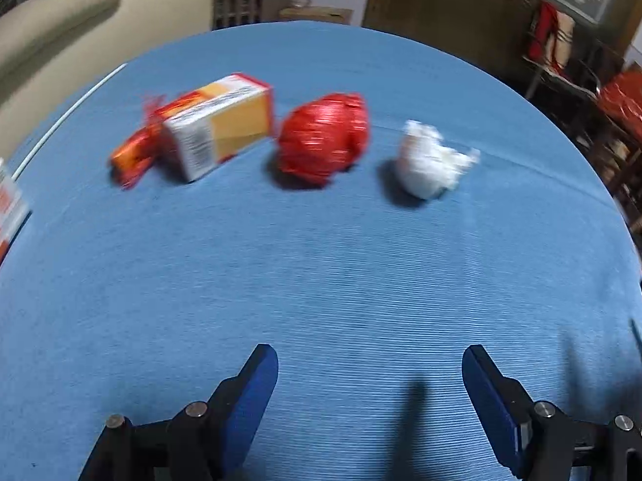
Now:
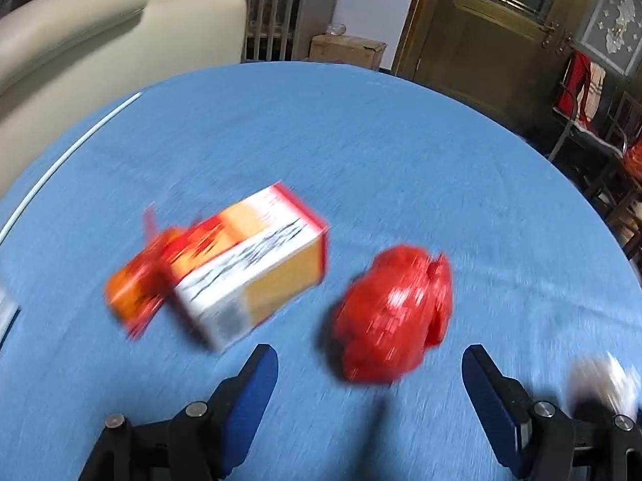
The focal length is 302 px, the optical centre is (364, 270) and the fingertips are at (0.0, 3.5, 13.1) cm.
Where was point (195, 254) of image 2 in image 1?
[178, 108]
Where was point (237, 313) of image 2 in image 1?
[205, 140]
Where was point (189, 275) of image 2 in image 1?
[173, 116]
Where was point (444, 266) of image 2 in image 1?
[363, 102]
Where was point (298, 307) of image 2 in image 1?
[253, 154]
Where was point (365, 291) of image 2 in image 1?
[298, 113]
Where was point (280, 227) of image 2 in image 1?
[238, 89]
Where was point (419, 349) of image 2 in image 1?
[341, 151]
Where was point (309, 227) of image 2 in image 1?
[259, 88]
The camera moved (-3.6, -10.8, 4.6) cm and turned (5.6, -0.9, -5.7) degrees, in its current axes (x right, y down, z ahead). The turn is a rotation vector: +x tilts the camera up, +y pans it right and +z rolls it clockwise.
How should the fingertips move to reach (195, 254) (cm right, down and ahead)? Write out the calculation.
In image 1: (178, 108)
Lens distortion: too large to triangulate
Depth ≈ 13.5 cm
Right of the camera ≈ -8.5 cm
Down from the camera ≈ -0.8 cm
Offset = (right, down, depth) - fingertips = (-8.5, -0.8, 13.5) - (0.0, 3.5, 13.1) = (-8.5, -4.3, 0.4) cm
Between the fingers? no
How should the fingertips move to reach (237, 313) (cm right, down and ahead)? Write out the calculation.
In image 1: (205, 140)
Lens distortion: too large to triangulate
Depth ≈ 14.6 cm
Right of the camera ≈ -6.6 cm
Down from the camera ≈ 2.2 cm
Offset = (right, down, depth) - fingertips = (-6.6, 2.2, 14.6) - (0.0, 3.5, 13.1) = (-6.6, -1.3, 1.5) cm
Between the fingers? no
